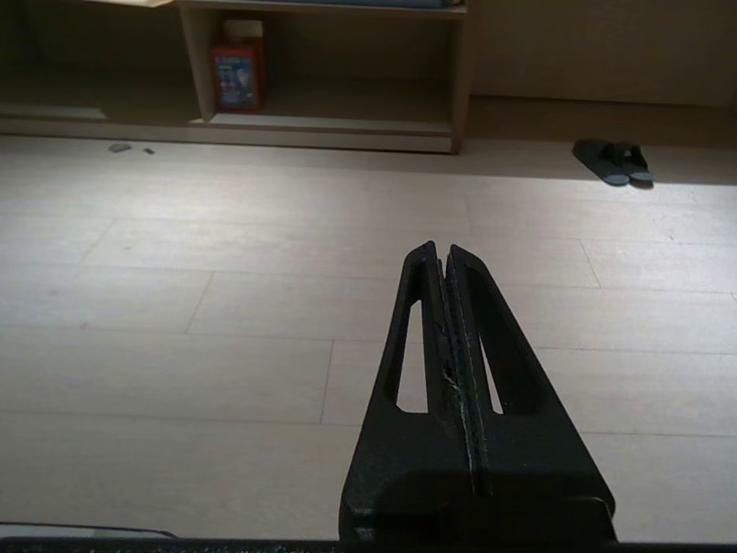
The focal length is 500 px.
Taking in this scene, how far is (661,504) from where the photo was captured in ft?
2.40

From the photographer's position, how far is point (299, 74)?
1951 millimetres

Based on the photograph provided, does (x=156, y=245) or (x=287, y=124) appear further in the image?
(x=287, y=124)

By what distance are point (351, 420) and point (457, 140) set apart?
3.458ft

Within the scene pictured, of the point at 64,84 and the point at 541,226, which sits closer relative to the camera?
the point at 541,226

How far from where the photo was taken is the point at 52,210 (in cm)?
135.8

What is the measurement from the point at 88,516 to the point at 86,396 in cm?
23.0

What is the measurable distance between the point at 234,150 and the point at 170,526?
1202mm

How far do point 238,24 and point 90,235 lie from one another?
2.806 feet

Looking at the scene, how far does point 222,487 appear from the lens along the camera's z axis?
30.37 inches

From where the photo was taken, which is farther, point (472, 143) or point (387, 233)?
point (472, 143)

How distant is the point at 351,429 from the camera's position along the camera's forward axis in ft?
2.77

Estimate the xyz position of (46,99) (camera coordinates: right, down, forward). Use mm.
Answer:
(-1075, -594, 1735)

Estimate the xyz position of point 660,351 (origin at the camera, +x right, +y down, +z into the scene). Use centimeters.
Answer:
(60.0, 15.4, 97.0)

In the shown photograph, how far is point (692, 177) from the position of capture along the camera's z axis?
151.2 centimetres

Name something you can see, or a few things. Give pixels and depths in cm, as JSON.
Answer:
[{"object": "slippers", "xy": [614, 160], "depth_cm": 154.8}, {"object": "red box", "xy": [236, 74], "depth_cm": 161.4}]

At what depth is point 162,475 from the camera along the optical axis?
2.589 ft

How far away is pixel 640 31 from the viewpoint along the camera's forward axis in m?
1.79
